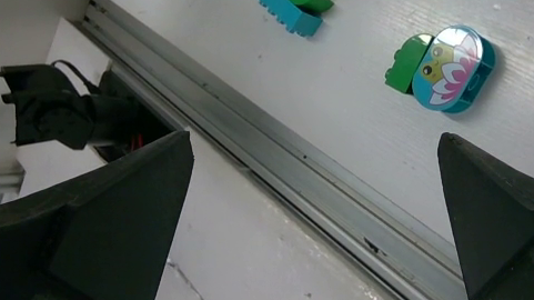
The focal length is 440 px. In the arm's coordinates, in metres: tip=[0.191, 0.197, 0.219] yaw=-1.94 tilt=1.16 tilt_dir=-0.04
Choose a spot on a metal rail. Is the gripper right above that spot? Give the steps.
Metal rail: at (299, 179)
Spot straight below the gripper: (492, 156)
Offset right in the image ≈ -0.186 m
Offset up in the image ≈ -0.019 m
Image right, in the arm's axes = (cos(yaw), sin(yaw)) = (cos(-1.94), sin(-1.94)) = (-0.361, -0.933)
Image up, in the arm's axes = (-sin(yaw), cos(yaw)) = (0.933, -0.361)
Move = offset right * image right + offset up * image up = -0.186 * (-0.361, -0.933) + (-0.019) * (0.933, -0.361) = (0.049, 0.180) m
Target = tip + move = (0.191, 0.197) + (0.049, 0.180) = (0.240, 0.377) m
Length of the move = sqrt(0.049^2 + 0.180^2) = 0.187 m
Lined up (within 0.02 m)? 0.187 >= 0.02, so no
